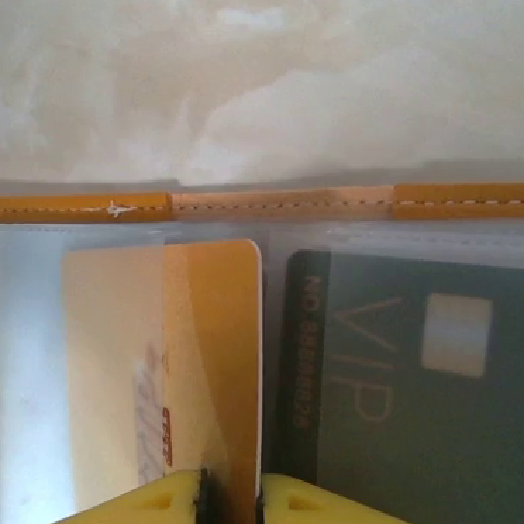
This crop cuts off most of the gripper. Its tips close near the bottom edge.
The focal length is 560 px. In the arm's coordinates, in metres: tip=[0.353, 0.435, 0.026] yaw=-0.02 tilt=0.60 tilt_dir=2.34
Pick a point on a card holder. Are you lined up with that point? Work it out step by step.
Card holder: pixel (13, 240)
Spot straight below the gripper: (232, 501)
Offset right in the image ≈ -0.060 m
Offset up in the image ≈ 0.046 m
Image right, in the arm's axes = (cos(yaw), sin(yaw)) = (cos(-0.02), sin(-0.02)) = (1.000, -0.020)
Image up, in the arm's axes = (-sin(yaw), cos(yaw)) = (0.020, 1.000)
Move = offset right · image right + offset up · image up = -0.060 · (1.000, -0.020) + 0.046 · (0.020, 1.000) = (-0.059, 0.047) m
Target = tip + move = (0.353, 0.435) + (-0.059, 0.047) = (0.294, 0.482) m
Length of the move = √((-0.059)² + 0.047²) = 0.075 m
Lined up (within 0.02 m)? 0.075 ≥ 0.02, so no
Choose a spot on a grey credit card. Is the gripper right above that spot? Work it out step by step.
Grey credit card: pixel (492, 406)
Spot straight below the gripper: (232, 501)
Offset right in the image ≈ 0.040 m
Offset up in the image ≈ 0.018 m
Image right, in the arm's axes = (cos(yaw), sin(yaw)) = (cos(-0.02), sin(-0.02)) = (1.000, -0.020)
Image up, in the arm's axes = (-sin(yaw), cos(yaw)) = (0.020, 1.000)
Move = offset right · image right + offset up · image up = 0.040 · (1.000, -0.020) + 0.018 · (0.020, 1.000) = (0.040, 0.017) m
Target = tip + move = (0.353, 0.435) + (0.040, 0.017) = (0.393, 0.452) m
Length of the move = √(0.040² + 0.017²) = 0.043 m
Lined up (within 0.02 m)? 0.043 ≥ 0.02, so no
